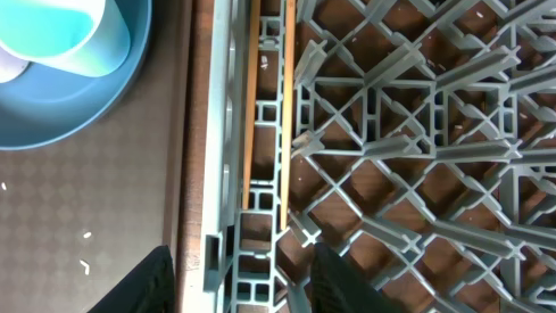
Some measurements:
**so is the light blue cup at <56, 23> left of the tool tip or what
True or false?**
True.

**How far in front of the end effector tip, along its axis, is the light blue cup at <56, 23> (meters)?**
0.221 m.

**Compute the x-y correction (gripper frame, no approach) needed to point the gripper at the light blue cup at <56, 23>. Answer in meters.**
Left 0.137 m; up 0.036 m.

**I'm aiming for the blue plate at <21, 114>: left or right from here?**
Left.

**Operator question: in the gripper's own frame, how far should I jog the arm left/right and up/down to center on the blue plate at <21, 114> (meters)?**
Left 0.178 m; down 0.036 m.

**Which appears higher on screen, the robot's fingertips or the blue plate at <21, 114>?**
The blue plate at <21, 114>.

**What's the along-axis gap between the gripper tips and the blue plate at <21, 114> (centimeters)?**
21.3 cm.

